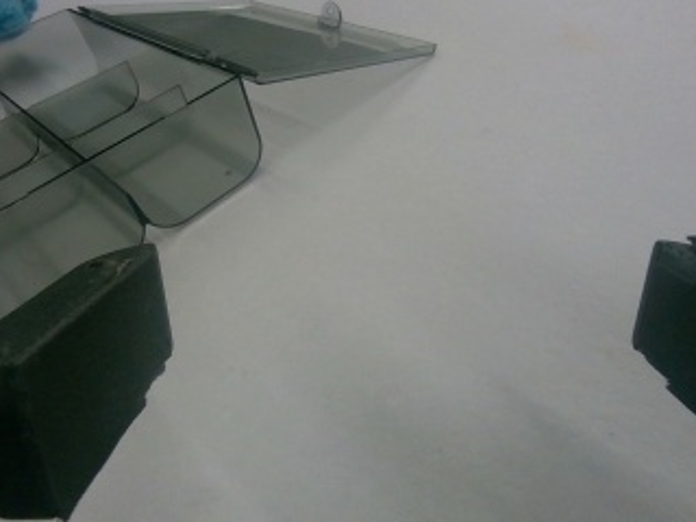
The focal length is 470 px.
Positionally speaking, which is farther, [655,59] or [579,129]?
[655,59]

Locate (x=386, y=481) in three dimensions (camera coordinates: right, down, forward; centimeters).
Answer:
(1.0, 5.5, 11.7)

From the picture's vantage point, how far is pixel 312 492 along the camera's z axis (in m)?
0.119

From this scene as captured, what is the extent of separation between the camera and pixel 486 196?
0.595 ft

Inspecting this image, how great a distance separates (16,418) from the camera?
0.185ft

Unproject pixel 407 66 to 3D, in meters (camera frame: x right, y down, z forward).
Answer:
(0.034, -0.110, 0.264)

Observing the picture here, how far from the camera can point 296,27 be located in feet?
1.078

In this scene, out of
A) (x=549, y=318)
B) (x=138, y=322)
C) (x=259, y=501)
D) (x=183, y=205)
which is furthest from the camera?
(x=183, y=205)

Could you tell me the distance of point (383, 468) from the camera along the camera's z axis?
0.119m

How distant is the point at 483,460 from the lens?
117mm

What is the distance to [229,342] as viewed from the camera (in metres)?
0.155

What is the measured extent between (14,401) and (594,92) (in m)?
0.243

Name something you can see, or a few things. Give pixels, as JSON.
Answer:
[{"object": "box", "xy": [70, 164]}]

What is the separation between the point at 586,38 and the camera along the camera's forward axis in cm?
25.3

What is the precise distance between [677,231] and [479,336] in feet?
0.261

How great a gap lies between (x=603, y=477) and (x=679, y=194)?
111mm

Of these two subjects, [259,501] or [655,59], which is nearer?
[259,501]

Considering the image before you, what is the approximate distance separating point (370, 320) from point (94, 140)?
201mm
